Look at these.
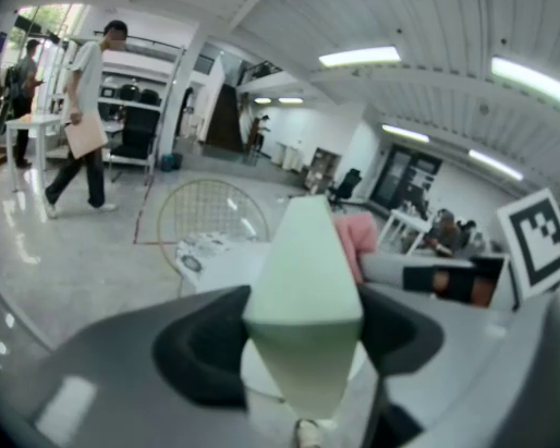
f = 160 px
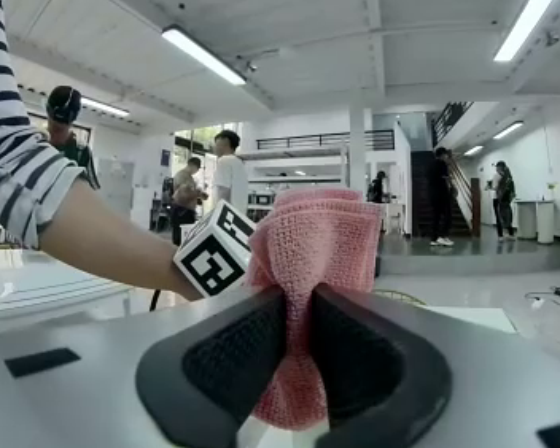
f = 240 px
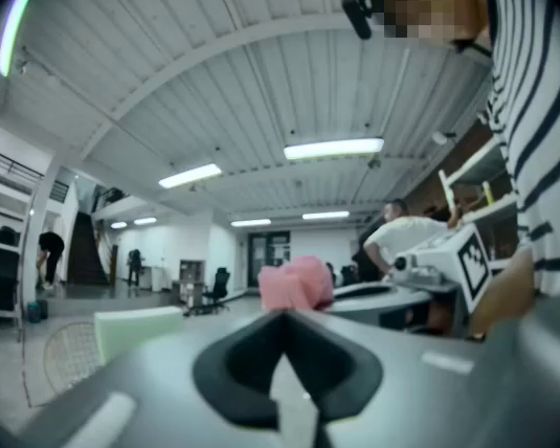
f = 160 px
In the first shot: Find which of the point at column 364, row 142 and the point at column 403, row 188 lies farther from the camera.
the point at column 403, row 188
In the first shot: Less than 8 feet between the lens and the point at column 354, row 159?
no
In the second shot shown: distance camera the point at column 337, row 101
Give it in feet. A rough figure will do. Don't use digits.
eleven feet
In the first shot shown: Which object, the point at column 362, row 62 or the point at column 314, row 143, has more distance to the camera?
the point at column 314, row 143
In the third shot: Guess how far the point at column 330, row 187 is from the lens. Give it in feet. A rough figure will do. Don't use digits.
eleven feet
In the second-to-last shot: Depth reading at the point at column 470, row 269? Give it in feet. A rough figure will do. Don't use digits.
nine feet
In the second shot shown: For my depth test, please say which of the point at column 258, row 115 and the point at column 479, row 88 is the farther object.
the point at column 258, row 115
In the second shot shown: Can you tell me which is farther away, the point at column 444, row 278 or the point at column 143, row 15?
the point at column 444, row 278
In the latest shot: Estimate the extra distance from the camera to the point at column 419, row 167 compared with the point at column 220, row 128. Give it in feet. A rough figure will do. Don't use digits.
one foot
